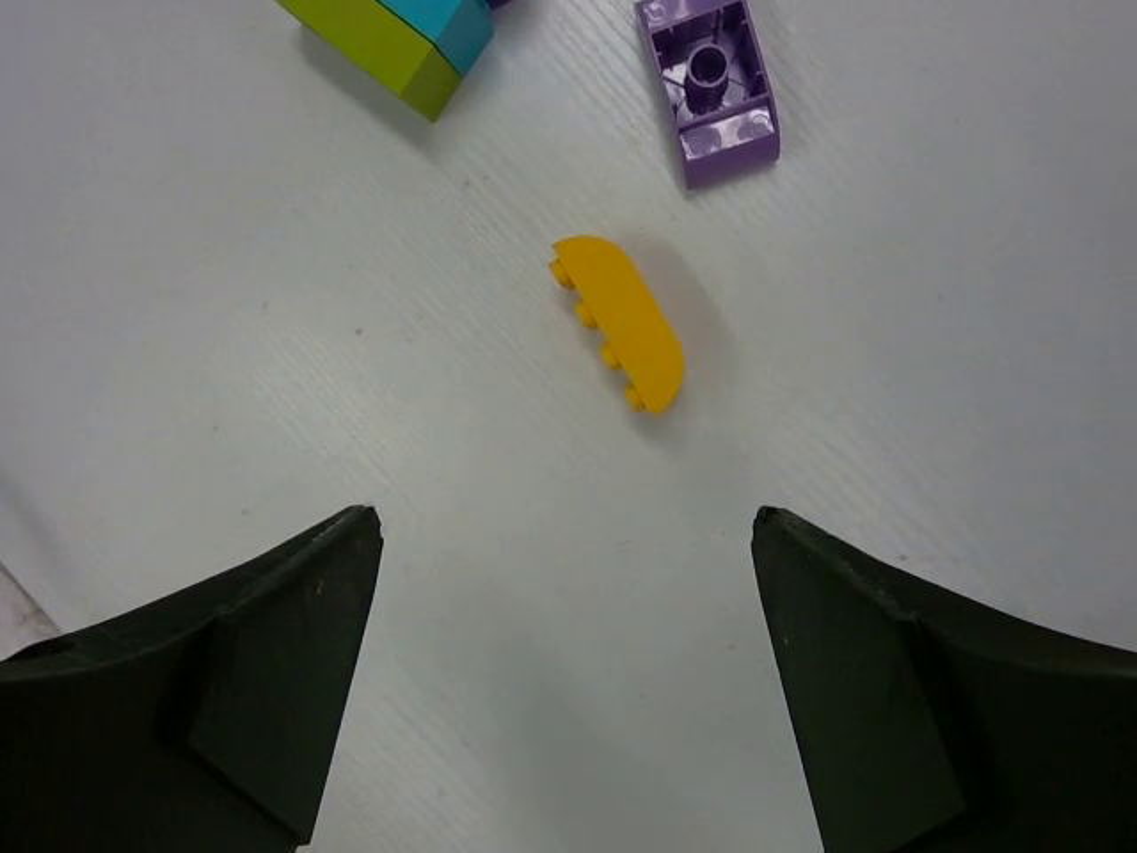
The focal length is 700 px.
### In camera terms, the target is the yellow-orange brick at (x=622, y=324): what left/right, up/down and forward/back move should the purple brick at (x=711, y=89) make to get there? Answer in mm.
left by 28 millimetres, down by 73 millimetres and forward by 2 millimetres

### Is the yellow-orange brick at (x=622, y=324) too wide to be grasped by fingers that can open only to 34 millimetres?
no

